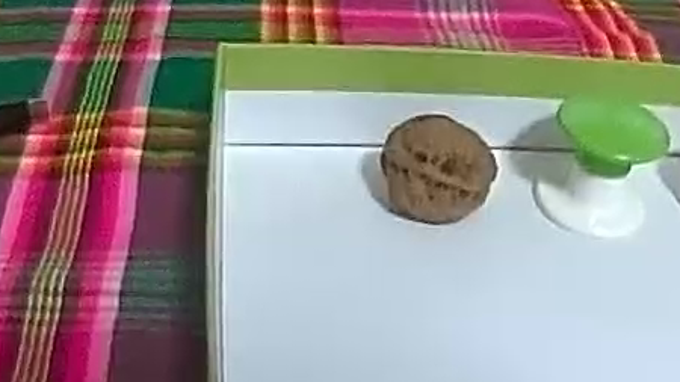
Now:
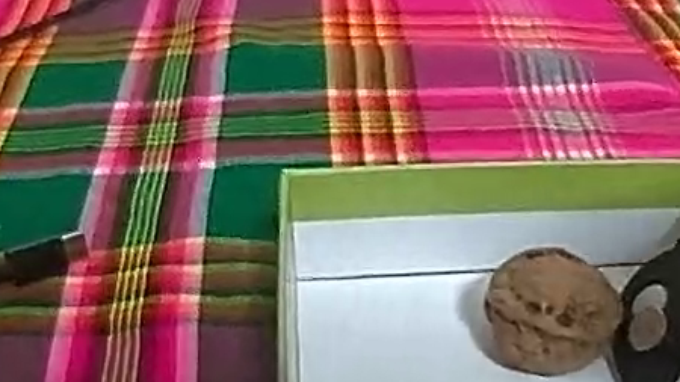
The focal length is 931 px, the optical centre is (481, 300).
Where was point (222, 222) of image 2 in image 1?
[164, 98]
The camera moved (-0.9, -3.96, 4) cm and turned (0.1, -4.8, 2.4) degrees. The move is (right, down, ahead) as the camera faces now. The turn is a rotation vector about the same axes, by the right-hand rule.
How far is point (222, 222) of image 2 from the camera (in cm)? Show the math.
Same point in image 1: (164, 98)
Lens distortion: too large to triangulate
Depth by eye ~ 25.4 cm
